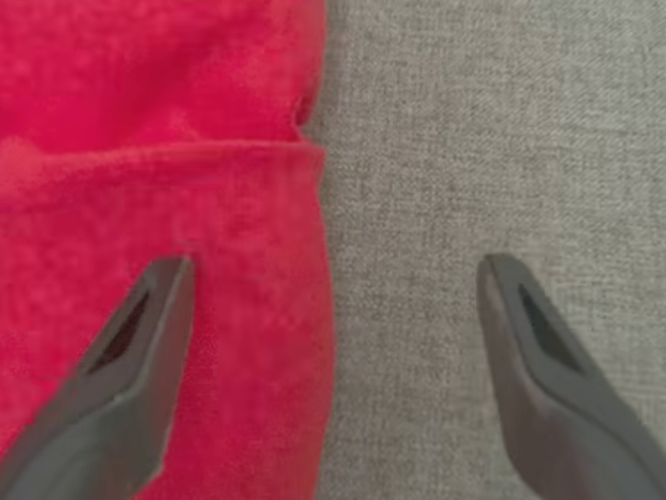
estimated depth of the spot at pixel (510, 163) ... 5.3 inches
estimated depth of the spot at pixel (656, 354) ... 4.9 inches
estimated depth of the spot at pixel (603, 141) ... 5.3 inches
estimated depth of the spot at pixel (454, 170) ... 5.3 inches
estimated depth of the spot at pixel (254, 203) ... 4.1 inches
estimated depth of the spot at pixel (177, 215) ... 4.0 inches
